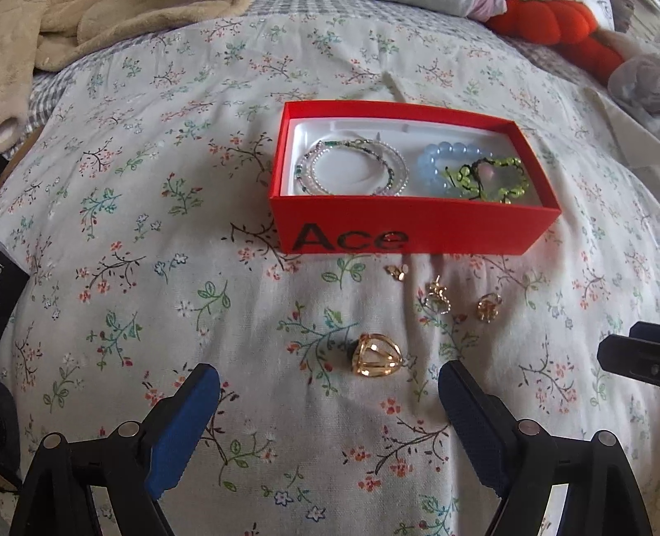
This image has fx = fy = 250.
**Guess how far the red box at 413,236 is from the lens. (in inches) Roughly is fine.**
approx. 7 inches

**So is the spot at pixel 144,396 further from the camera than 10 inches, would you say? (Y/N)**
N

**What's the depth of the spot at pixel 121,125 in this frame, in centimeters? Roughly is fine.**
approx. 25 centimeters

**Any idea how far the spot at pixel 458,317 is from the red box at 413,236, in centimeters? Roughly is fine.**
approx. 6 centimeters

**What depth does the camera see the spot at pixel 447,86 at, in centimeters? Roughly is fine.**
approx. 34 centimeters

